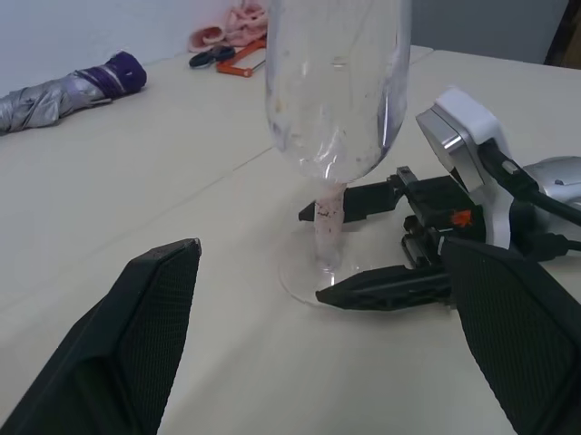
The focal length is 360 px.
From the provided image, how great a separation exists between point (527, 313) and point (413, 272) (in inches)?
5.43

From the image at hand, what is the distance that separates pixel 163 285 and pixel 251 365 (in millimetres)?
144

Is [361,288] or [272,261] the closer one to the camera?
[361,288]

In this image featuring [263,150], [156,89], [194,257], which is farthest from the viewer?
[156,89]

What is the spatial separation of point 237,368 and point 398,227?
0.161m

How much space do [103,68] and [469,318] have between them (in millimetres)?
572

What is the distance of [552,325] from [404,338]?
0.158m

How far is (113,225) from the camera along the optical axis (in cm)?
30.2

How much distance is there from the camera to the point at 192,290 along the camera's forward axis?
9.6cm

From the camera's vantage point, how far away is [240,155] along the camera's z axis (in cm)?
38.4

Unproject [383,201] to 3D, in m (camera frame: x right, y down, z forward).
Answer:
(0.070, -0.013, 0.275)

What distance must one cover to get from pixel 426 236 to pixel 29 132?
488 millimetres

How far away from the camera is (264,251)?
0.890ft

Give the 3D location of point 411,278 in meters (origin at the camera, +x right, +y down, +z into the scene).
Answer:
(0.067, 0.034, 0.200)

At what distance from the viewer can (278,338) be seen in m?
0.215

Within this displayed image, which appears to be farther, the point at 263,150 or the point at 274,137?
the point at 263,150

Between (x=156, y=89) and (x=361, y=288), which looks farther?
(x=156, y=89)

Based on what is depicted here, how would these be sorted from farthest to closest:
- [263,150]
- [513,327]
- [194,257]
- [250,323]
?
[263,150]
[250,323]
[194,257]
[513,327]

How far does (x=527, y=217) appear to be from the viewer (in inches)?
8.33

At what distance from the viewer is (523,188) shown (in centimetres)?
15.9

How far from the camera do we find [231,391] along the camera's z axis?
191 mm

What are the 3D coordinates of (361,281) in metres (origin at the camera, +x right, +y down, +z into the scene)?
(0.040, 0.036, 0.203)

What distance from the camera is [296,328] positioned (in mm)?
220
